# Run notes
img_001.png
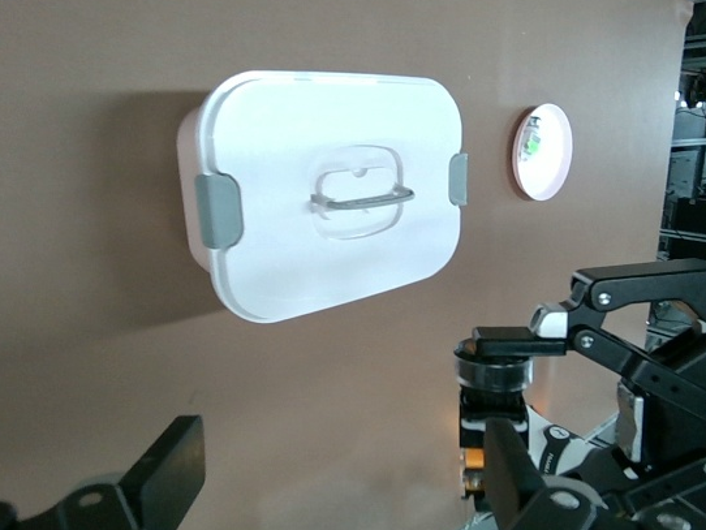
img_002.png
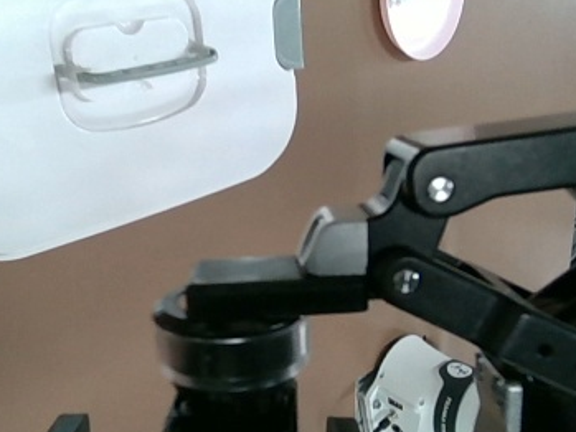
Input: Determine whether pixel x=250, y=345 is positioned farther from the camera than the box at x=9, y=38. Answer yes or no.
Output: No
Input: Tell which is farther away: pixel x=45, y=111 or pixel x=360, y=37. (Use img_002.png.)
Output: It would be pixel x=360, y=37.
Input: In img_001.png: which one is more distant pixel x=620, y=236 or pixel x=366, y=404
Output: Probably pixel x=620, y=236.
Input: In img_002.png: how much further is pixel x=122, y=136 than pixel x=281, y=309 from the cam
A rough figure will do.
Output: Around 33 centimeters deeper.
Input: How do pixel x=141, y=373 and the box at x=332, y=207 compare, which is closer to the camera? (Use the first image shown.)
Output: The box at x=332, y=207, it seems.
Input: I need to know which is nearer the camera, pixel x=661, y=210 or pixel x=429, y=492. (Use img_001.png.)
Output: The nearer one is pixel x=429, y=492.
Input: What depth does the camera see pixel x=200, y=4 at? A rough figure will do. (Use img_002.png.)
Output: The camera is 48 centimeters from pixel x=200, y=4.
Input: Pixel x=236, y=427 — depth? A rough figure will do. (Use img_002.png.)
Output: Somewhere near 13 centimeters.
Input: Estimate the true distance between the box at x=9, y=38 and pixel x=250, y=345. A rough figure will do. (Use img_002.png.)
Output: Approximately 34 centimeters.
